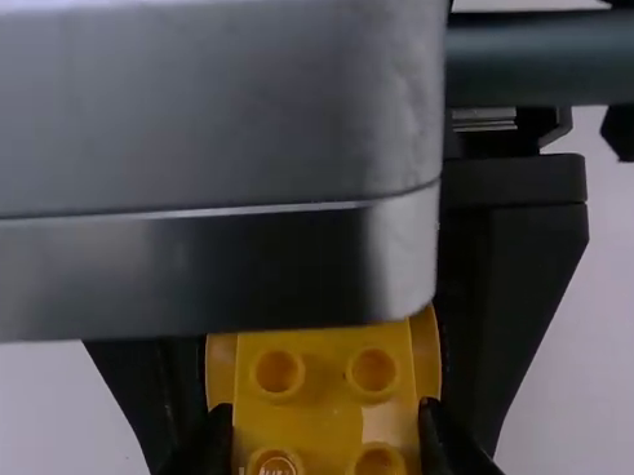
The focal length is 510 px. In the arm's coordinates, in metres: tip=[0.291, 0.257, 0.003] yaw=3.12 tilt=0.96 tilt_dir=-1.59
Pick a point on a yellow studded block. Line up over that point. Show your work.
Yellow studded block: at (329, 433)
Where the gripper would land: (326, 431)
Offset right in the picture ≈ 0.000 m
Offset up in the picture ≈ -0.002 m
Picture right, in the arm's axes = (cos(yaw), sin(yaw)) = (cos(3.12), sin(3.12)) = (-1.000, 0.022)
Picture up, in the arm's axes = (-sin(yaw), cos(yaw)) = (-0.022, -1.000)
Move = offset right × picture right + offset up × picture up = 0.000 × (-1.000, 0.022) + (-0.002) × (-0.022, -1.000) = (0.000, 0.002) m
New position = tip + move = (0.291, 0.257) + (0.000, 0.002) = (0.291, 0.259) m
Length of the move = √(0.000² + 0.002²) = 0.002 m
Lined up before the move (within 0.02 m)? 0.002 < 0.02, so yes
